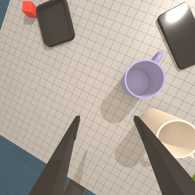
Q: please estimate depth for the phone seen at (179, 34)
No need to be exact.
A: It's about 243 mm away.
Q: Which one's further back, the tray seen at (55, 22) or pixel (191, 31)?
A: My answer is the tray seen at (55, 22).
Q: How far is the mug seen at (144, 77) located from the phone seen at (179, 34)? No need to be exact.
A: Around 127 mm.
Q: What is the direct line distance between the tray seen at (55, 22) and the block seen at (29, 9)? No need to be exact.
A: 72 mm
